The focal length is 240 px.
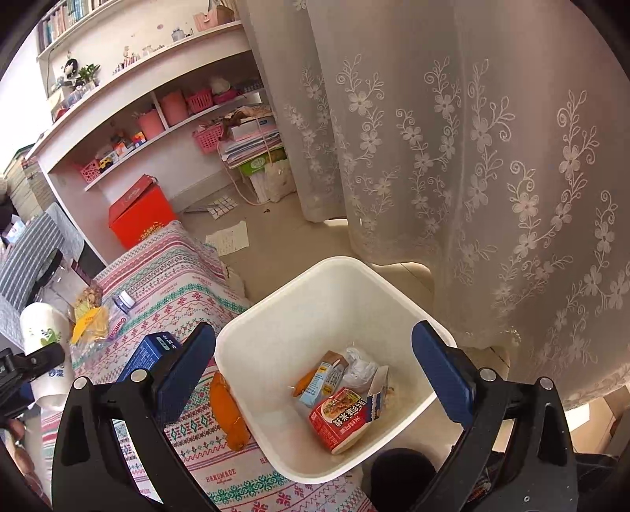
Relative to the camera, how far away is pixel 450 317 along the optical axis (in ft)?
1.22

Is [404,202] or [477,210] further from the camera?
[404,202]

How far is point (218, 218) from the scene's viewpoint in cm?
99.4

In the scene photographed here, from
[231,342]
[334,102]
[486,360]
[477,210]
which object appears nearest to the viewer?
[477,210]

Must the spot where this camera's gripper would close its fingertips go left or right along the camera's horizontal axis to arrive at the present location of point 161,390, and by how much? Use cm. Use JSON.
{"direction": "left", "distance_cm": 5.1}

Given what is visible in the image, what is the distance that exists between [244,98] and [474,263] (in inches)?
46.70

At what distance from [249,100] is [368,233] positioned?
3.177 feet

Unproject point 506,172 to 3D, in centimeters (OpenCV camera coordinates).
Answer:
(18.8, -8.3, 17.3)

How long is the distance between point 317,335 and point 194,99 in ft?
3.35

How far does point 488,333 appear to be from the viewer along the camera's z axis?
32.3 centimetres

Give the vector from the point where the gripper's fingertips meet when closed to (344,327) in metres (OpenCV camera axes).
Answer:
(0.049, 0.085, 0.280)

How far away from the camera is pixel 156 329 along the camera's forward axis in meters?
0.30

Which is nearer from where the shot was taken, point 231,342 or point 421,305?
point 231,342

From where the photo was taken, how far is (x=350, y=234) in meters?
0.58

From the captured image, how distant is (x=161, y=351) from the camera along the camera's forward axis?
23.1cm

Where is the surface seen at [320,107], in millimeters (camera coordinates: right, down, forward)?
(12, -360, 505)

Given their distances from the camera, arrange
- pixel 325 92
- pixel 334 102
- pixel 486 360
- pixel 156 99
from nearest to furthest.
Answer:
pixel 334 102, pixel 486 360, pixel 325 92, pixel 156 99

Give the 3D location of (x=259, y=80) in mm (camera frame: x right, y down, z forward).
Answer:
(-244, -775, 841)

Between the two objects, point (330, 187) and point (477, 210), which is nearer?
point (477, 210)

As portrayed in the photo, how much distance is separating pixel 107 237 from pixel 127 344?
0.79 m

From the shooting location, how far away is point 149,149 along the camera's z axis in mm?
888

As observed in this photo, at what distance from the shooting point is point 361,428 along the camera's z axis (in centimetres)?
30.0

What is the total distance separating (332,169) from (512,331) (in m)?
0.57

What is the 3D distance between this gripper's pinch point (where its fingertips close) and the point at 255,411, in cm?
17.7

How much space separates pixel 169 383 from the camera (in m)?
0.06

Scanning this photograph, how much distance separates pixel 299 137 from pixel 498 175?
0.50 m

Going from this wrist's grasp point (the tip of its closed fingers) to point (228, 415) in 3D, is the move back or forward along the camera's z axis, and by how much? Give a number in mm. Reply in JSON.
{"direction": "forward", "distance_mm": 59}
